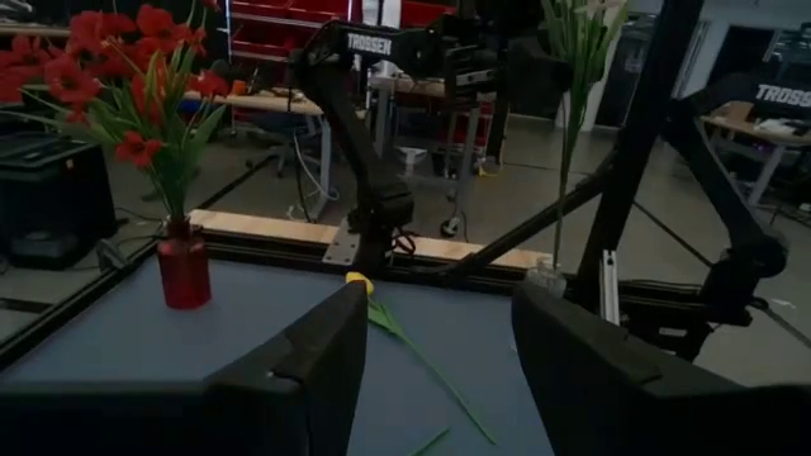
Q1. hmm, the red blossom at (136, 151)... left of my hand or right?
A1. Left, judging by the image.

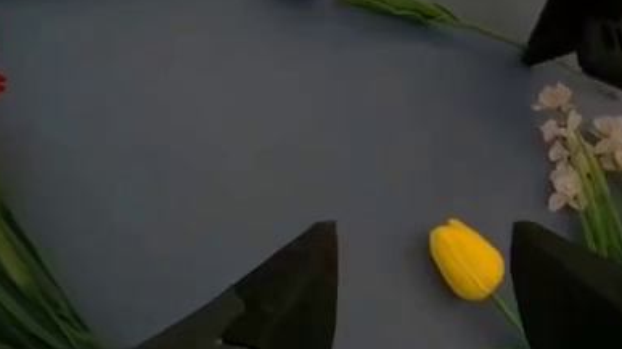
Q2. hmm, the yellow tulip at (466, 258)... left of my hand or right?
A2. Right, judging by the image.

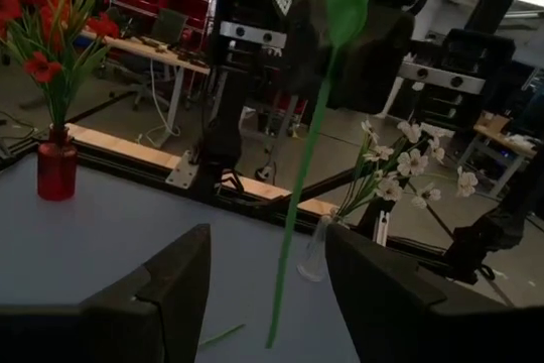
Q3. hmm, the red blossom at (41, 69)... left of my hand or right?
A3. Left, judging by the image.

